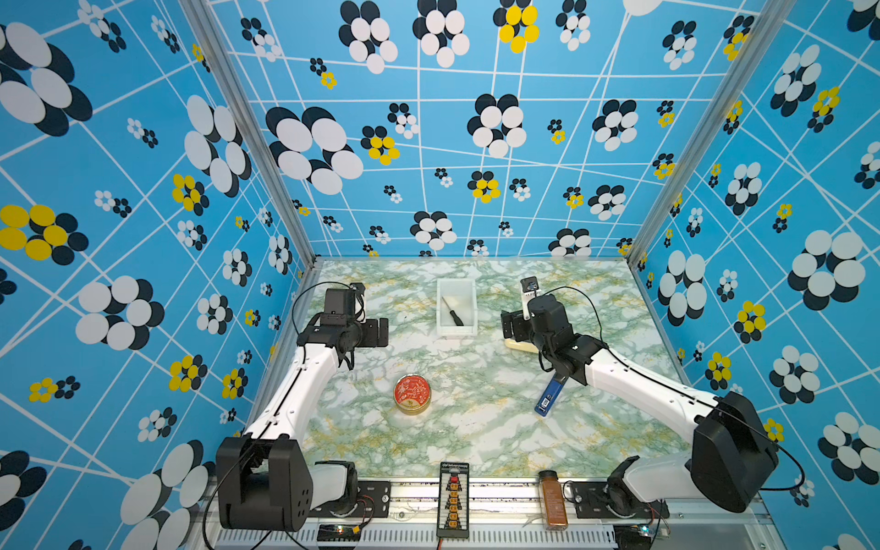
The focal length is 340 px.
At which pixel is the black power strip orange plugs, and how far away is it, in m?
(453, 522), 0.706 m
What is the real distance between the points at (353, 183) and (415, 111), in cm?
29.0
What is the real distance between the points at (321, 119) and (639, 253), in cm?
110.5
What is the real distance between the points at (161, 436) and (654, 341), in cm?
122.9
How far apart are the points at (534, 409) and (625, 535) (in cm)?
30.4
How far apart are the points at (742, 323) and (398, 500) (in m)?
0.903
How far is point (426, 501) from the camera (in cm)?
76.6
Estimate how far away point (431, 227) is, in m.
1.165
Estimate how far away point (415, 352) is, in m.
0.992
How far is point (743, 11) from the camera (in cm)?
70.9
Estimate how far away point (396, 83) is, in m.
0.824
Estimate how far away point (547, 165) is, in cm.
99.0
